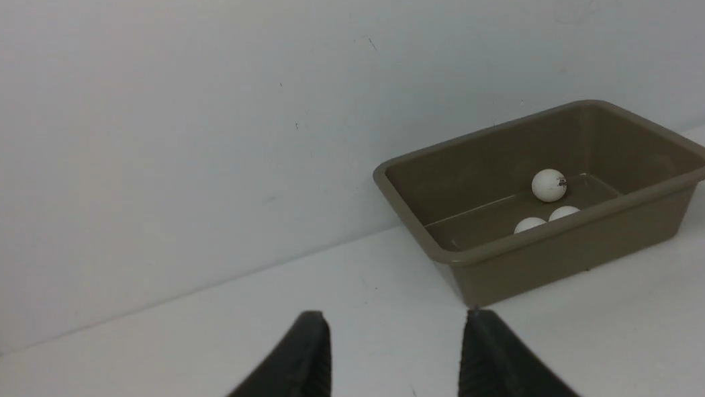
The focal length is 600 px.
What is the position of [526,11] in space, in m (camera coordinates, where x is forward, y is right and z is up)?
(0.675, 0.195, 0.209)

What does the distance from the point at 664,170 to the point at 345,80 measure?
35.1 cm

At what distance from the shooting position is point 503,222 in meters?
0.705

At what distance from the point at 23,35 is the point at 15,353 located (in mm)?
345

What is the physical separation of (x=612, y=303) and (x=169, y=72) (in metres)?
0.474

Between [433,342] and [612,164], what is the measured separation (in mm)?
328

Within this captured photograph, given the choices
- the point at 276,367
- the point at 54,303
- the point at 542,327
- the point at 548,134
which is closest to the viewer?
the point at 276,367

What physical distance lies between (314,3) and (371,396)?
37.7 centimetres

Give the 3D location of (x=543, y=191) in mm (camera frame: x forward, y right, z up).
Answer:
(707, 226, 9)

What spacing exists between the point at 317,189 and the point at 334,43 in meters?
0.166

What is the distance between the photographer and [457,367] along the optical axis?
0.530 meters

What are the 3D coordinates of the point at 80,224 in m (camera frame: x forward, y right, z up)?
(0.639, -0.278, -0.027)

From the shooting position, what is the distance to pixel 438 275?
25.49 inches

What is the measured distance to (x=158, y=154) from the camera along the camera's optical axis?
629 mm

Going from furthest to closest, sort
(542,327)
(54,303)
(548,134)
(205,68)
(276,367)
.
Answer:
(548,134)
(54,303)
(205,68)
(542,327)
(276,367)

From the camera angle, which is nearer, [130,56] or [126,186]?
[130,56]

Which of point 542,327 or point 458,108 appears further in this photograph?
point 458,108

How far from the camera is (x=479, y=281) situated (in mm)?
551

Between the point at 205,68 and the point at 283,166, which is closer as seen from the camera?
the point at 205,68

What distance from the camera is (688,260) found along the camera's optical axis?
0.587 meters

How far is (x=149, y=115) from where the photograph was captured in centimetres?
60.9

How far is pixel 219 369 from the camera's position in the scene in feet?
1.929

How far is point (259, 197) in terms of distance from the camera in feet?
2.240
